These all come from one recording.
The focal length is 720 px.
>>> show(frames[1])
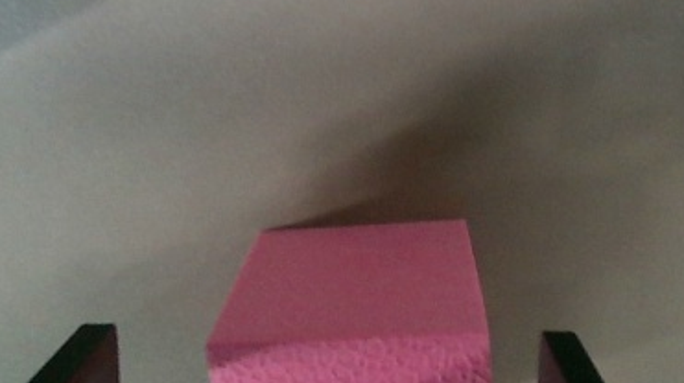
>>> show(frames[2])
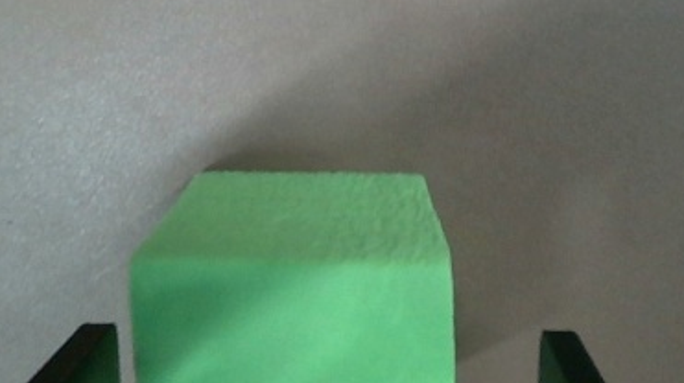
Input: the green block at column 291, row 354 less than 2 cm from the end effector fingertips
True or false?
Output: False.
